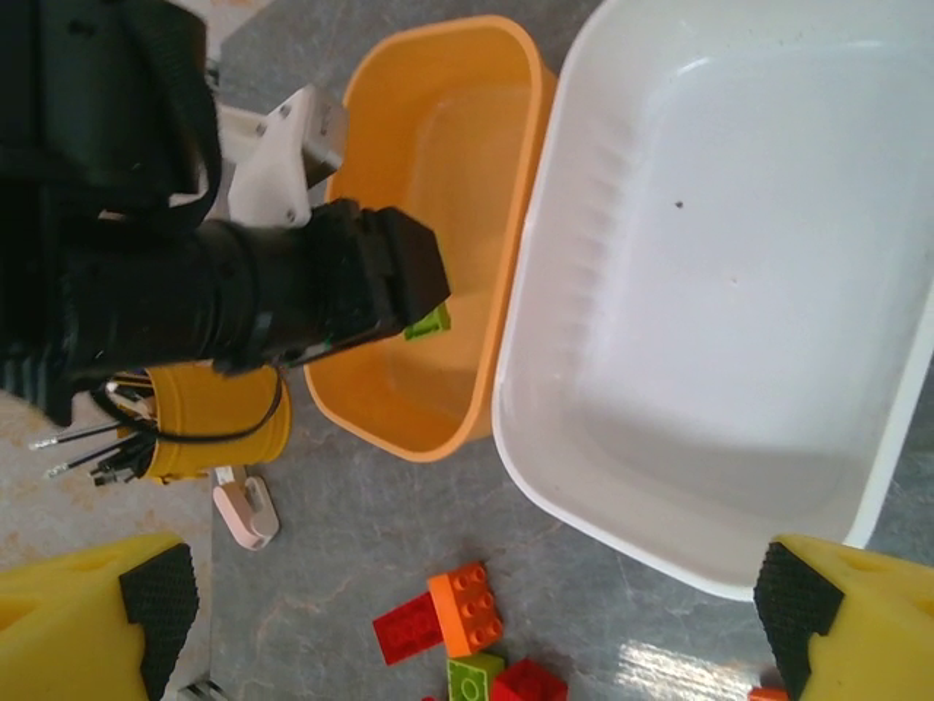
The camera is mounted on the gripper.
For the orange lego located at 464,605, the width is 35 millimetres.
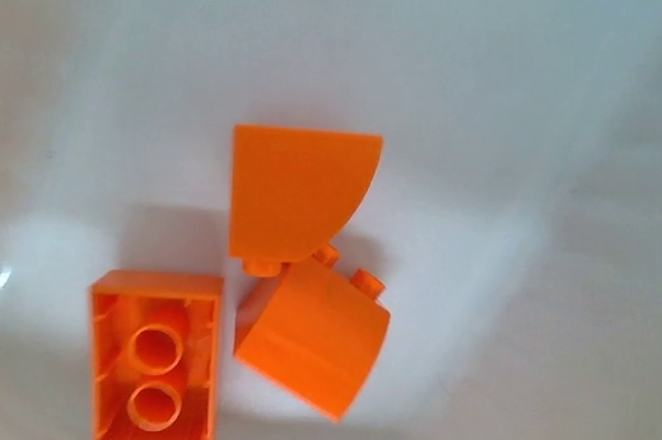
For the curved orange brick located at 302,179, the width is 26 millimetres.
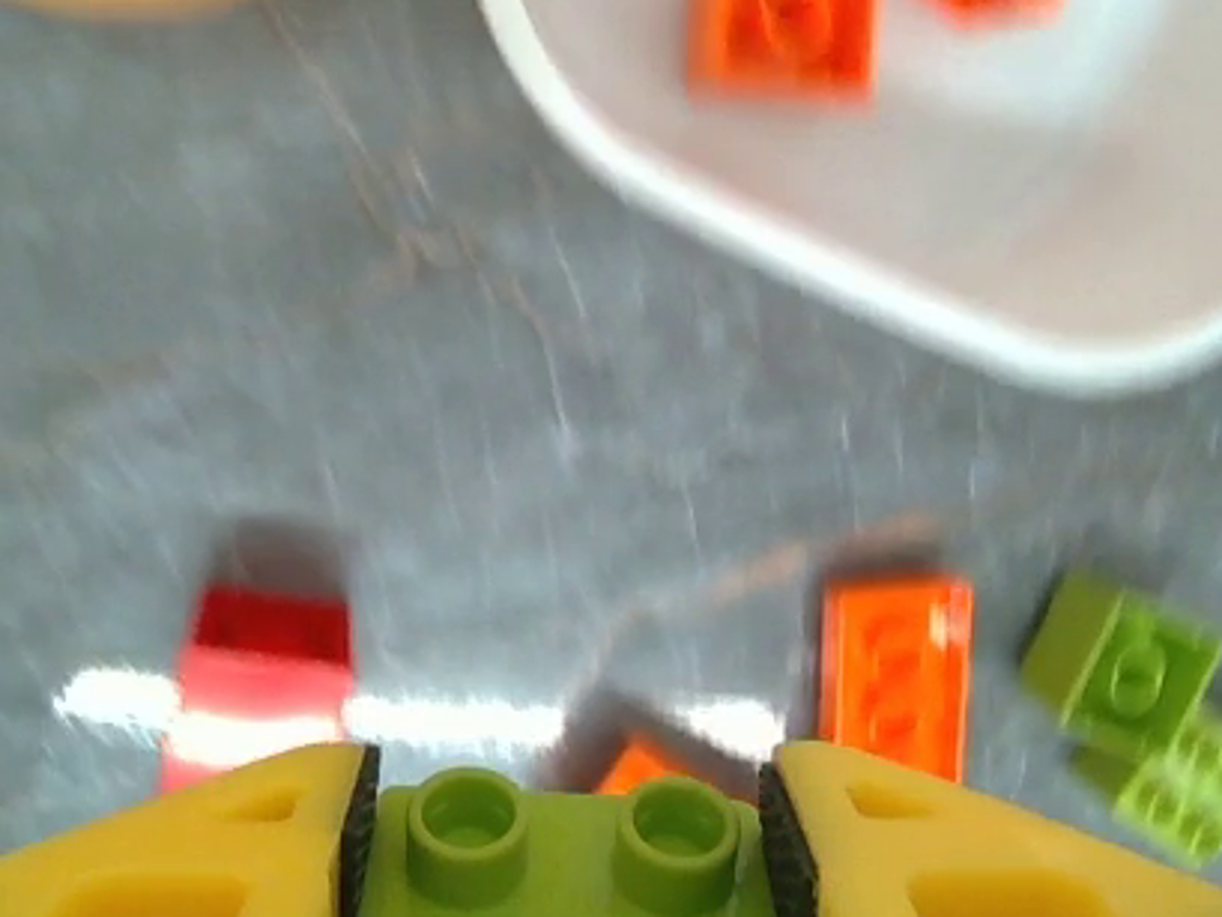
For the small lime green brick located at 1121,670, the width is 37 millimetres.
